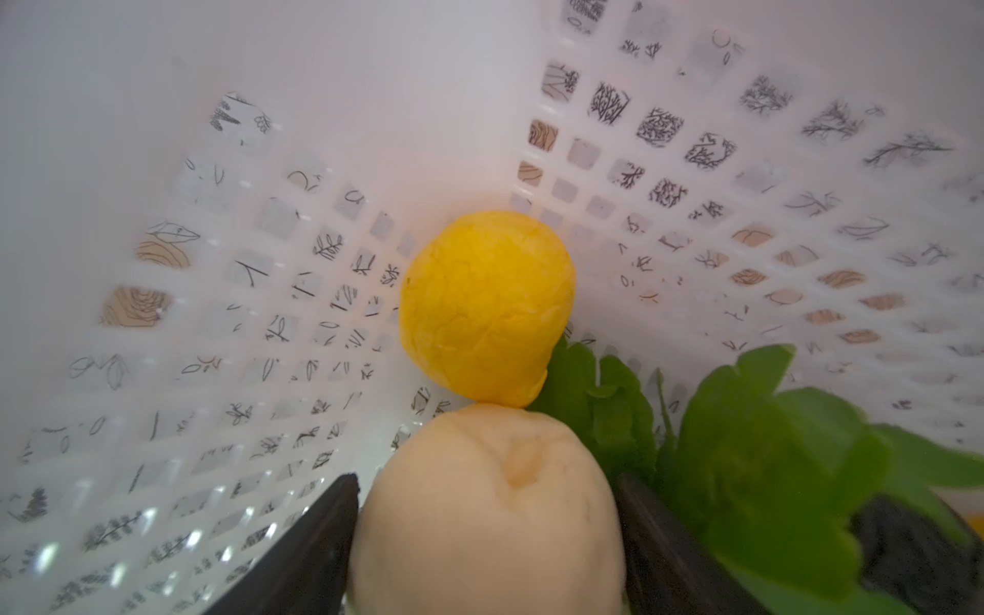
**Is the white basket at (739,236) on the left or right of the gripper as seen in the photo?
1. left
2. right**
2.

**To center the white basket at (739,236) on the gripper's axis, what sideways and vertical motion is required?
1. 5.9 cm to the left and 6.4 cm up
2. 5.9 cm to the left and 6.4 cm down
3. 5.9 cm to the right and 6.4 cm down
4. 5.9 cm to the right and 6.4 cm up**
4.

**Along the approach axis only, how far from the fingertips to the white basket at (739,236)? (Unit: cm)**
1.4 cm.

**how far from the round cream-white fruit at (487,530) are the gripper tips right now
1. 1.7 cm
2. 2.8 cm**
2.

